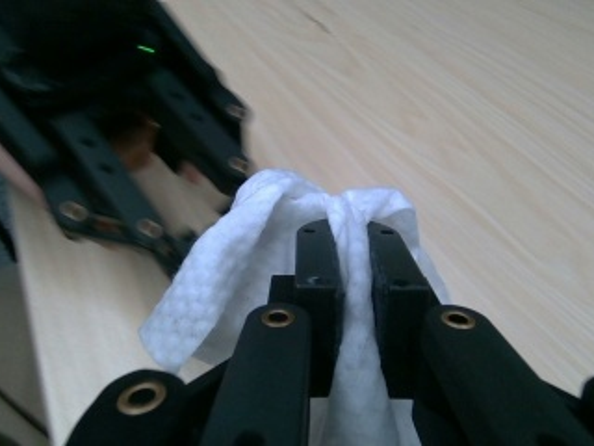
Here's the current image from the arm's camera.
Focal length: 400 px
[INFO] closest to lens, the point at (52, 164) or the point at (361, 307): The point at (361, 307)
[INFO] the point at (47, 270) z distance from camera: 19.2 centimeters
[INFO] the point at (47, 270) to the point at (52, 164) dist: 8.7 centimeters
